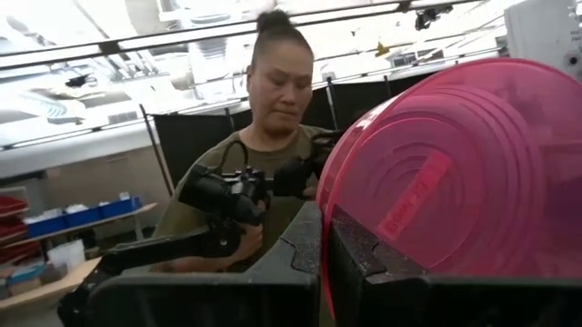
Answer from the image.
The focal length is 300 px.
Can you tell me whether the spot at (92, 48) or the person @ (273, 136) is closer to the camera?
person @ (273, 136)
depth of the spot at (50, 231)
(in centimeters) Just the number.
344.7
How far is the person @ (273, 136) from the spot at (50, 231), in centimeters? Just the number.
401.0
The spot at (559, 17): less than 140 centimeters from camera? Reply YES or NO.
NO
